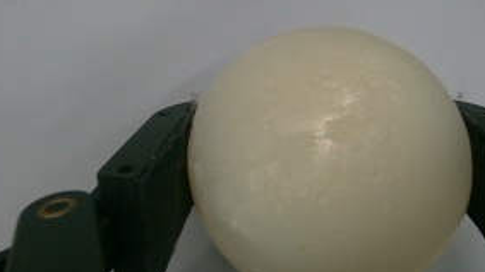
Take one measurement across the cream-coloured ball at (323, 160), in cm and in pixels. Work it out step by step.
Actual span ≈ 6.0 cm
Endpoints: (228, 65), (429, 266)
Apparent span = √((429 - 228)² + (266 - 65)²) = 284 px
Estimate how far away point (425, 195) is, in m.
0.07
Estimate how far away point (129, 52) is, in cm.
13.6
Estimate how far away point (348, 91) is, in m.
0.08
